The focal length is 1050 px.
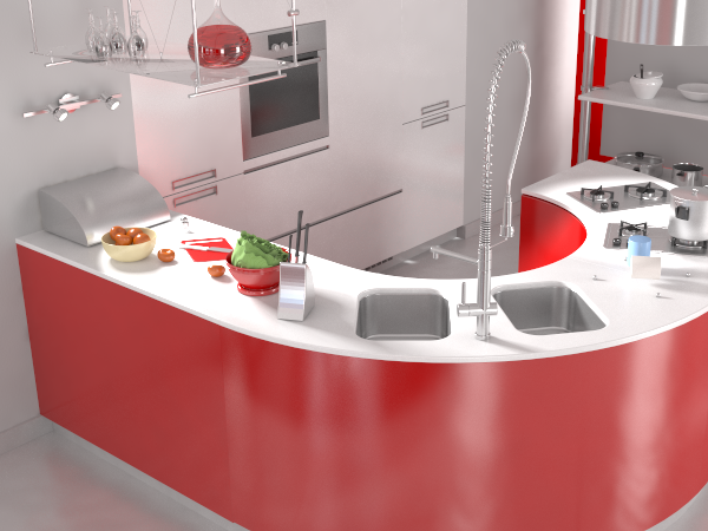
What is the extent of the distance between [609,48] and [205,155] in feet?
10.0

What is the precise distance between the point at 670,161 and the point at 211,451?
402 cm

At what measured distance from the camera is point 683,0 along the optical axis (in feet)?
12.0

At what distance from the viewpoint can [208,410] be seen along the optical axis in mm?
3648

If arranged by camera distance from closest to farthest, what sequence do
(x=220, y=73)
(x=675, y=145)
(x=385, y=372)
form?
(x=385, y=372) < (x=220, y=73) < (x=675, y=145)

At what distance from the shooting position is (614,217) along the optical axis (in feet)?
14.1

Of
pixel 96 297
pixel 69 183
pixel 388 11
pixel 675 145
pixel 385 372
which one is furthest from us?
pixel 675 145

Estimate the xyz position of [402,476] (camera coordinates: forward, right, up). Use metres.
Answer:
(3.34, 0.16, -0.67)

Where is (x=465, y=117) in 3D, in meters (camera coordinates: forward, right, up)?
(6.30, 0.68, 0.90)

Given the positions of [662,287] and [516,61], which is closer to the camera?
[662,287]

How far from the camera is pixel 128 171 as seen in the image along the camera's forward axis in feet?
14.5

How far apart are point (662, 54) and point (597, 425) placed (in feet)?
12.2

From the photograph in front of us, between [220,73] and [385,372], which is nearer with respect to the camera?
[385,372]

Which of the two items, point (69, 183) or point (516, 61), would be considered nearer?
point (69, 183)

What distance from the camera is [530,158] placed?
698 cm

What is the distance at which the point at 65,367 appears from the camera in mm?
4232

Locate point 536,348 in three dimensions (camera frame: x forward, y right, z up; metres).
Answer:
(3.21, 0.56, -0.26)

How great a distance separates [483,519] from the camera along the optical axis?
3385mm

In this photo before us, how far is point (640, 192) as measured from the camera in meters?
4.54

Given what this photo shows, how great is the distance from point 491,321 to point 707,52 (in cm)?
357

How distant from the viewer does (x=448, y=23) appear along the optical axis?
5960mm

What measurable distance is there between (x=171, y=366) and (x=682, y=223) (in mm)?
1963

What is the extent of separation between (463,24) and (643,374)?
3.25 m
